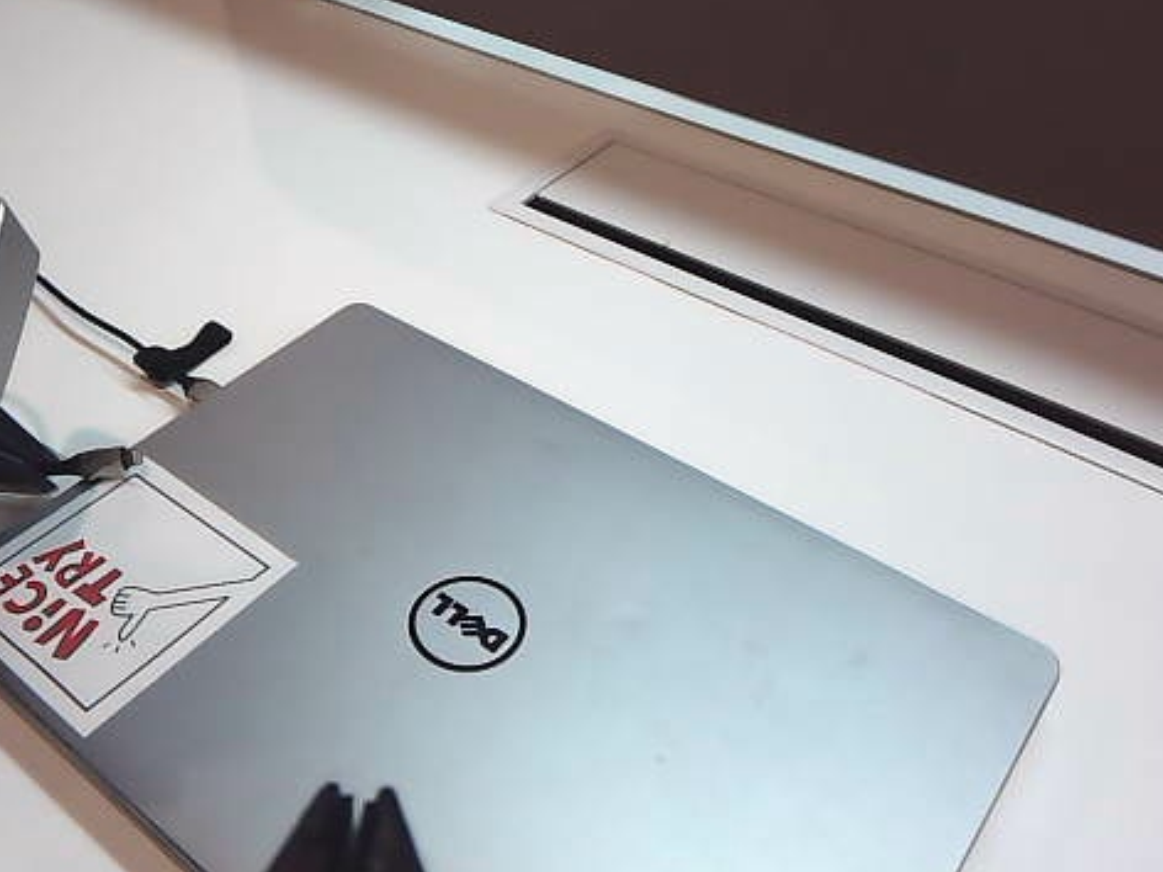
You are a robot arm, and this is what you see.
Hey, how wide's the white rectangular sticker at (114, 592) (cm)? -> 9.1
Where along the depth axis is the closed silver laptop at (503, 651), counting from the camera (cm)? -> 37.4
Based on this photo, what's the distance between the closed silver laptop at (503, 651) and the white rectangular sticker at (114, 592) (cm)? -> 13.9
